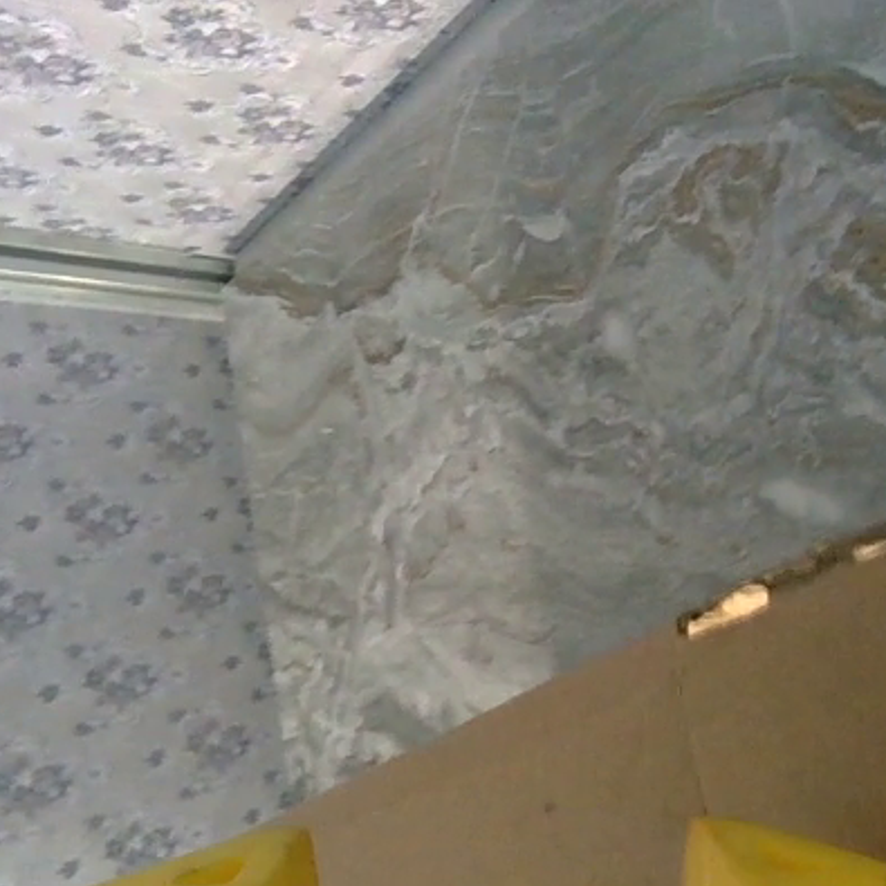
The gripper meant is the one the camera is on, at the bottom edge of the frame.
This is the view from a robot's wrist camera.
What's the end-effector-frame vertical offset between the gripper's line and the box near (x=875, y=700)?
1 centimetre up.
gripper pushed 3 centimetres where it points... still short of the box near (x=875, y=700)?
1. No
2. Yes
1.
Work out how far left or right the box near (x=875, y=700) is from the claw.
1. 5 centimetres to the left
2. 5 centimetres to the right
2.
